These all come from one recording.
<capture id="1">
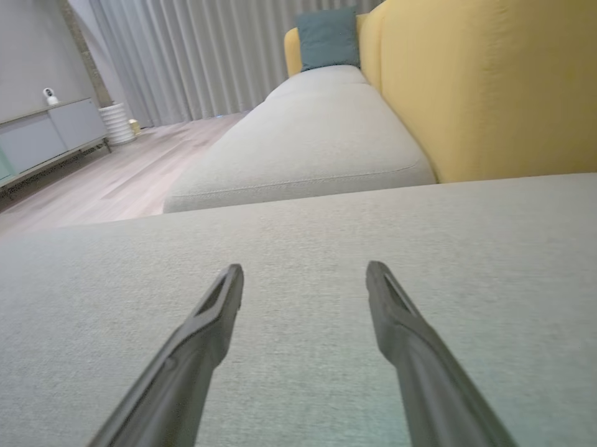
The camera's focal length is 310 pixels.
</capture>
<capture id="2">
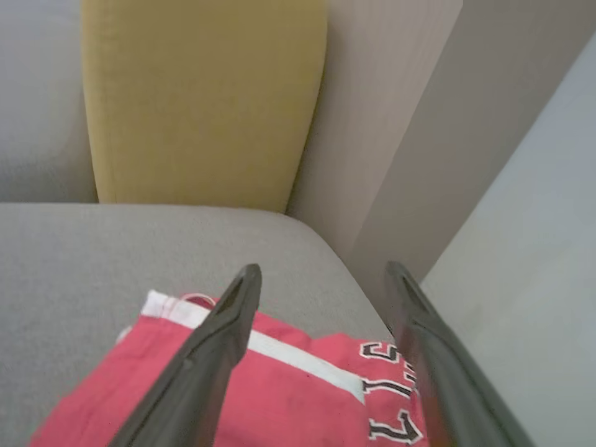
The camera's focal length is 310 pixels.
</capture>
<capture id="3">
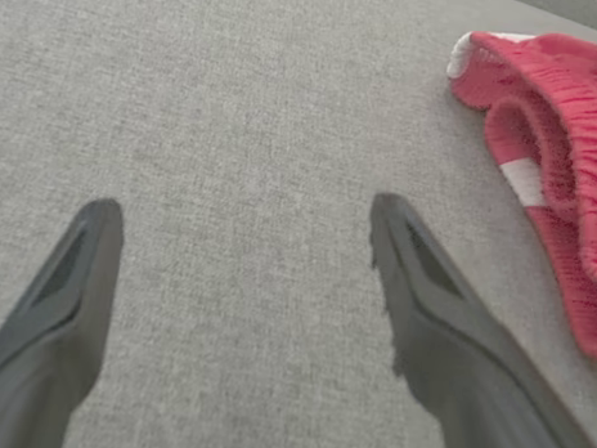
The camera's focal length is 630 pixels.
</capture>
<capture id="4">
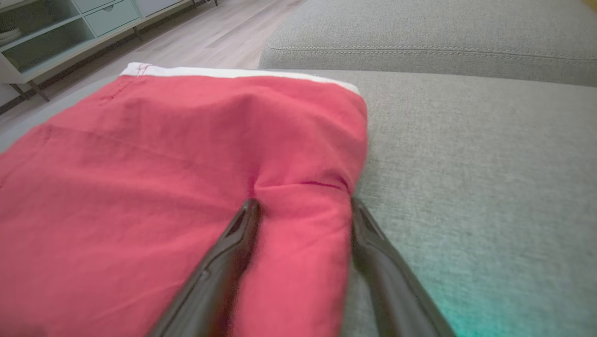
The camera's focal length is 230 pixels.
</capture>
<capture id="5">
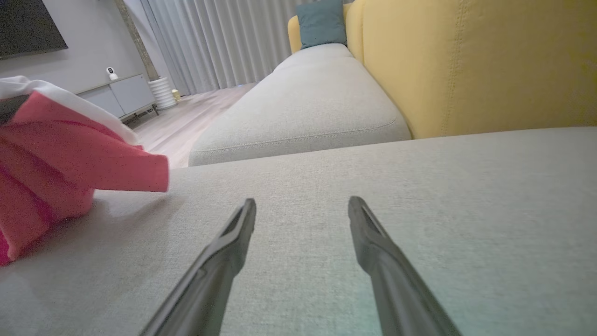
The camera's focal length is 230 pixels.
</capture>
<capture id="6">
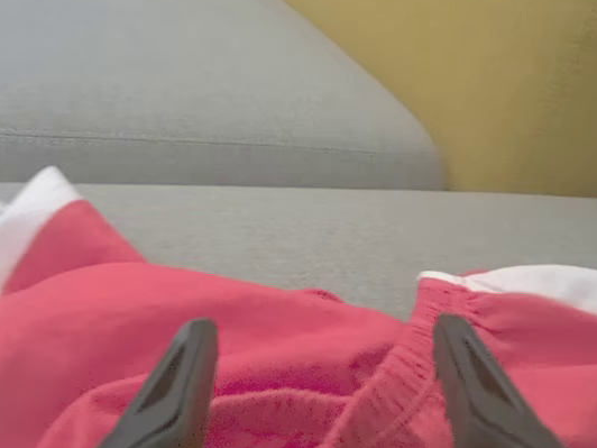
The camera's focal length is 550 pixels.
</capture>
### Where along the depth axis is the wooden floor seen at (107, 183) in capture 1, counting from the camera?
2048 mm

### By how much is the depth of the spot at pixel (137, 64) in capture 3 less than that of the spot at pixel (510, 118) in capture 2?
214 mm

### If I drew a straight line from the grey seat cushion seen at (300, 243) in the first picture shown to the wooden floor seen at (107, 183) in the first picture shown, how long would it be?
2181 mm

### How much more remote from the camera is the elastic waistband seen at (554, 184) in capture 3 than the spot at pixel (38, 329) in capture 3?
125 mm

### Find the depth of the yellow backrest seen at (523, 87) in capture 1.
414 mm

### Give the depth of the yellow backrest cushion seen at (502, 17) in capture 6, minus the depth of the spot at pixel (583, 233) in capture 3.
446 mm

